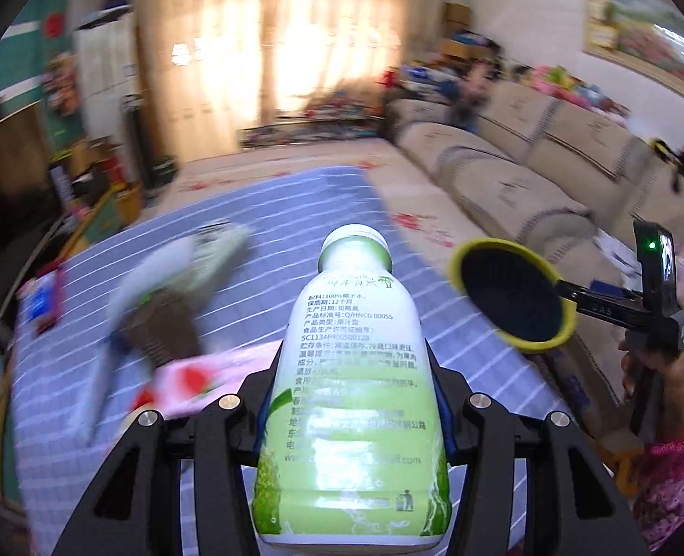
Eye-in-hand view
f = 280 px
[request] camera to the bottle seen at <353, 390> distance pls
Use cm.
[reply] 7.3 cm
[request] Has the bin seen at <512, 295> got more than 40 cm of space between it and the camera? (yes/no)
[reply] yes
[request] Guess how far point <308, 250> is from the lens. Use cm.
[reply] 35.2 cm
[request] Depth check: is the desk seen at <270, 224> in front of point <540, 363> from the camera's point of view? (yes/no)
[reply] yes
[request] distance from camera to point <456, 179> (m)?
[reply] 1.381 m
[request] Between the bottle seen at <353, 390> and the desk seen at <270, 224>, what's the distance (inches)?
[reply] 13.8 in
